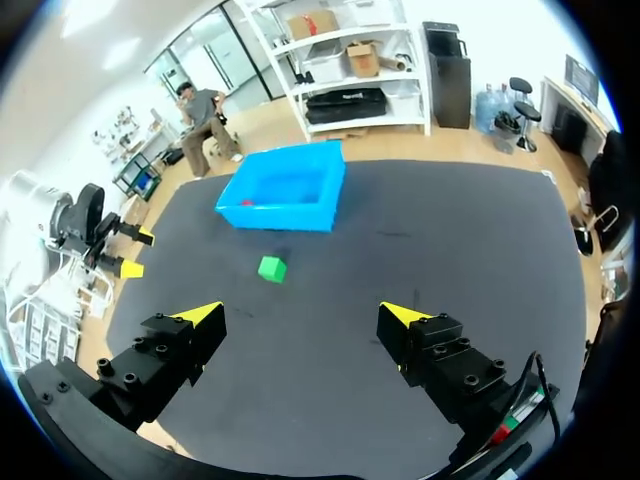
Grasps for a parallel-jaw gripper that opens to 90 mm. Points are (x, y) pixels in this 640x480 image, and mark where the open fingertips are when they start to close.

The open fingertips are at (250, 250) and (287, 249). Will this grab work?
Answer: No

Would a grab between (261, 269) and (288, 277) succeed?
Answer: Yes

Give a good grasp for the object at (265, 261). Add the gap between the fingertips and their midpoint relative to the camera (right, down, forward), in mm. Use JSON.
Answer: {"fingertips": [[267, 291], [282, 252]], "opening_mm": 71, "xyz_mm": [-54, 63, 337]}

